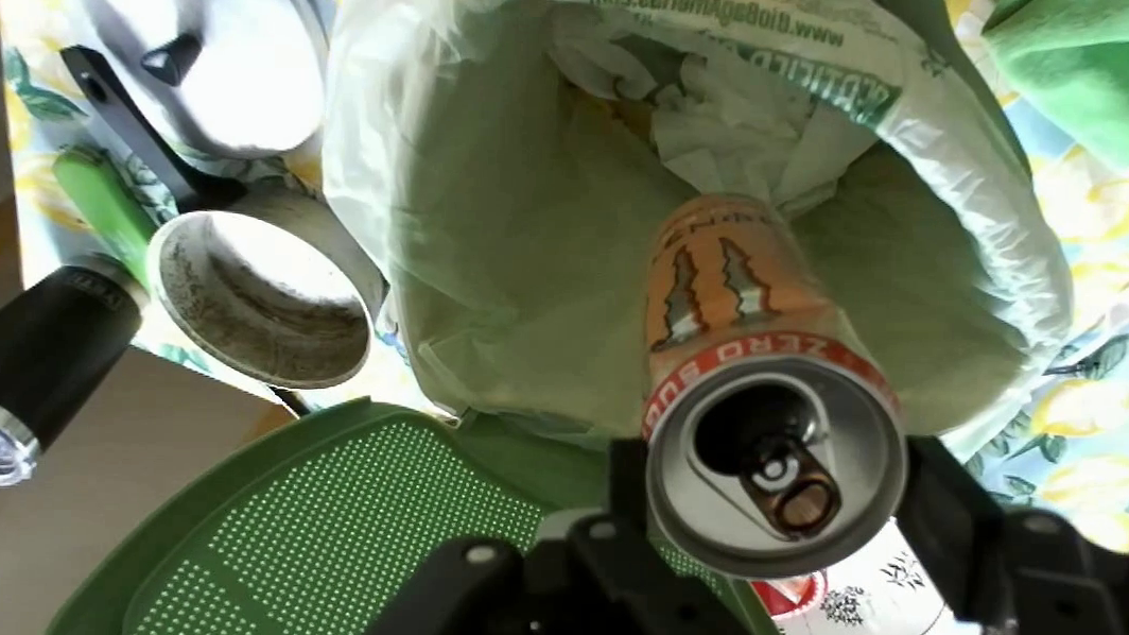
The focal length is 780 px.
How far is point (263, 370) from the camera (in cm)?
64.1
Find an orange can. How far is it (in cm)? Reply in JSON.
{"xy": [770, 423], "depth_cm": 16.4}
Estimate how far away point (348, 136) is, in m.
0.283
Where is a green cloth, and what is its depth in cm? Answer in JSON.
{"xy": [1105, 59], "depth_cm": 40.2}
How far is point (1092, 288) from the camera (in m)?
0.526
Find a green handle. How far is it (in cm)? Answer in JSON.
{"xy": [115, 216], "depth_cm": 58.2}
